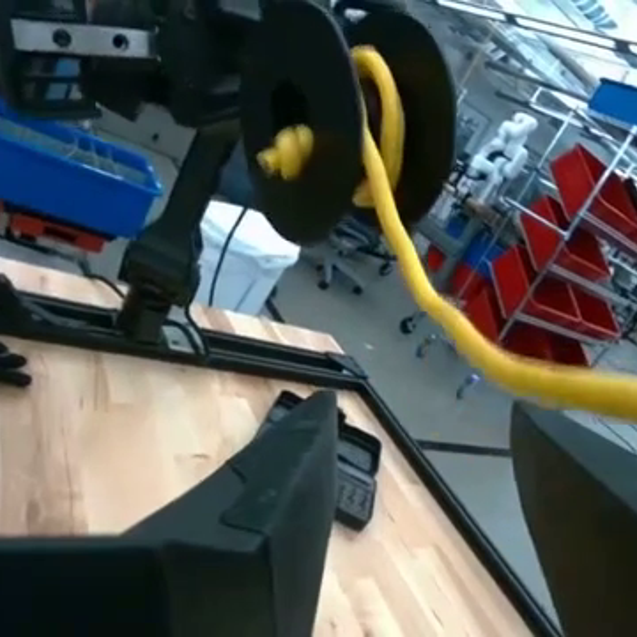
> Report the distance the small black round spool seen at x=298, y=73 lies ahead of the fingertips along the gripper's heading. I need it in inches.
About 3.3 in along the axis.
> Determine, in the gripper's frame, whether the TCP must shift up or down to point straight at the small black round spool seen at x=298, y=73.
Shift up.
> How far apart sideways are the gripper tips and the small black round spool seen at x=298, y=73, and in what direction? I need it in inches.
1.3 in left or so.
